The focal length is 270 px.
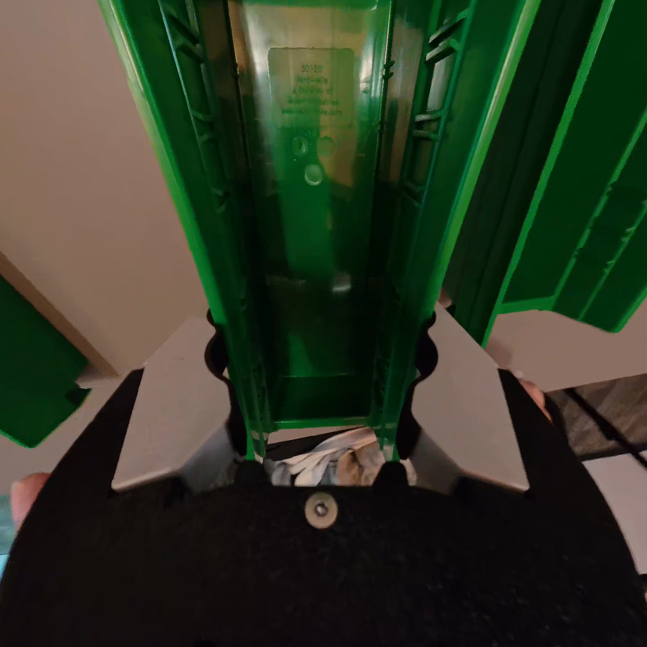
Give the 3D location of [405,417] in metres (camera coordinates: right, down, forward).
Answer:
(0.023, 0.026, 0.075)

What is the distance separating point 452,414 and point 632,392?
2738 mm

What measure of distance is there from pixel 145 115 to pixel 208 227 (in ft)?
0.110

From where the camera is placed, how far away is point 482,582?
0.137 feet

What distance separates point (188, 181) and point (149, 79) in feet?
0.080

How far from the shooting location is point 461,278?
0.222 metres

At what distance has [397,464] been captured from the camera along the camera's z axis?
6.1 centimetres

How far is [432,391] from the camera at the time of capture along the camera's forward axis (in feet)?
0.260

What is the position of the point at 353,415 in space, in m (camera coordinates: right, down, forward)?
(0.024, 0.074, 0.217)

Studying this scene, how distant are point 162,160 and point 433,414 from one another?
10.5 centimetres

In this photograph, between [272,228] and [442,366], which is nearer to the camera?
[442,366]

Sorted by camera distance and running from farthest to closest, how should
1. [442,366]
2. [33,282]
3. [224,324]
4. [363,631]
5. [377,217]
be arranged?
[33,282] → [377,217] → [224,324] → [442,366] → [363,631]

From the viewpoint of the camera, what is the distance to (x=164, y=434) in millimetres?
67

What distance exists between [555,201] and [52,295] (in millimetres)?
450

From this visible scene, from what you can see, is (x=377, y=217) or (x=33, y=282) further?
(x=33, y=282)

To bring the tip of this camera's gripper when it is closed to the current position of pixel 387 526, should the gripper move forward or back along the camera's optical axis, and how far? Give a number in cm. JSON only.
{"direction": "back", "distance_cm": 10.5}

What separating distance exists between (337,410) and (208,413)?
163mm

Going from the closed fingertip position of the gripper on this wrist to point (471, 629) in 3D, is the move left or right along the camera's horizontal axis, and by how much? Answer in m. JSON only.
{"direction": "right", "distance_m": 0.021}

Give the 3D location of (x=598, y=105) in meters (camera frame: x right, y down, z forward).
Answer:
(0.185, -0.147, 0.183)

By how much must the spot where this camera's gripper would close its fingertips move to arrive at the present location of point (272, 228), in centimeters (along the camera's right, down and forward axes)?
(-3.1, -4.3, 1.2)

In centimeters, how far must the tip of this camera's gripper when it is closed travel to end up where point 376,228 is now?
5.4

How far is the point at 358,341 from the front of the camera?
0.705ft

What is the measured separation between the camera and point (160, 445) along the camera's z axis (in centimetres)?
6.4

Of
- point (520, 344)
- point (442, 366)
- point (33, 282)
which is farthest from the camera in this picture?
point (520, 344)

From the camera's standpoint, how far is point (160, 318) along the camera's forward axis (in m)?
0.278

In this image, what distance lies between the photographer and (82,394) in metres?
0.283

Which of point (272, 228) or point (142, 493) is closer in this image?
point (142, 493)
